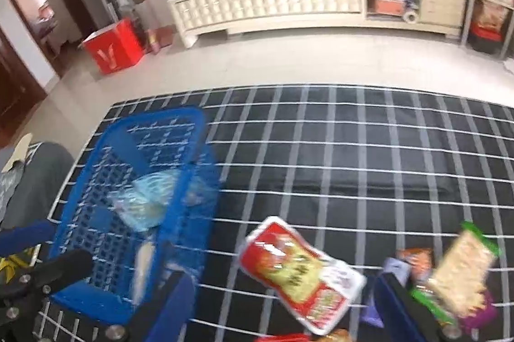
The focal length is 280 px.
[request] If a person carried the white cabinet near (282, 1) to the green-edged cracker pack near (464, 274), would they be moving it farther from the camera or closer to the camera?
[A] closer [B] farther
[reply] [A] closer
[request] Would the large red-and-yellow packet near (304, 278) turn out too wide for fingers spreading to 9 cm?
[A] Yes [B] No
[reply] [B] No
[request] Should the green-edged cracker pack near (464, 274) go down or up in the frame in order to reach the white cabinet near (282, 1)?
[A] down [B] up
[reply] [B] up
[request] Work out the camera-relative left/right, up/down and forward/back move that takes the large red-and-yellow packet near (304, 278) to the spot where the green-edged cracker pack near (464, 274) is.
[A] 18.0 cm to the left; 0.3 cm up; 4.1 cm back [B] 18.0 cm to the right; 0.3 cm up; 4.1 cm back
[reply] [B] 18.0 cm to the right; 0.3 cm up; 4.1 cm back
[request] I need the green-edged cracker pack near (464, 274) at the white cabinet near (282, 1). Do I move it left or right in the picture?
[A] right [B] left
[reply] [B] left
